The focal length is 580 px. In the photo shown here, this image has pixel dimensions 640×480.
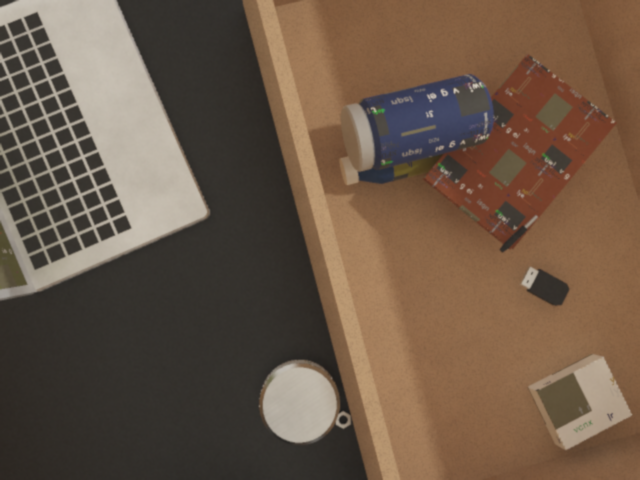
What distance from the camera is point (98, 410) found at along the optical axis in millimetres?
628

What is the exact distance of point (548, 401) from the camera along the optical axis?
628 millimetres

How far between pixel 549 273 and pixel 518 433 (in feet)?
0.602

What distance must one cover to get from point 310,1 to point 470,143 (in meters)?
0.263

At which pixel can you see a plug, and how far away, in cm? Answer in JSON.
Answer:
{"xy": [545, 286], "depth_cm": 65.3}

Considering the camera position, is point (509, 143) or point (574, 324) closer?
point (509, 143)

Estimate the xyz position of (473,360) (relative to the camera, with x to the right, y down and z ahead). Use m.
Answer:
(0.173, 0.135, 0.652)

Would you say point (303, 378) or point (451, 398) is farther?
point (451, 398)

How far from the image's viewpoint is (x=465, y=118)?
542 mm

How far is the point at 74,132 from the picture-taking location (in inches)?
24.98

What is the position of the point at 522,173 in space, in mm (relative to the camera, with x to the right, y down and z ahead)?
(211, -69, 605)

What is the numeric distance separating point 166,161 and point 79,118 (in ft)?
0.346

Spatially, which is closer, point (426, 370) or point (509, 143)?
point (509, 143)

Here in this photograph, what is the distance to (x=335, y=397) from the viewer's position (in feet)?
1.998

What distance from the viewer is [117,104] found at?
640 millimetres

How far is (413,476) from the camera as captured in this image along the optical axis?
639 millimetres

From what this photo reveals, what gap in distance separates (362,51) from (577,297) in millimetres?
375

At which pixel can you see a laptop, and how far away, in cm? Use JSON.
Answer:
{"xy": [81, 146], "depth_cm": 63.4}

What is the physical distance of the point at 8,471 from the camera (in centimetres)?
61.8
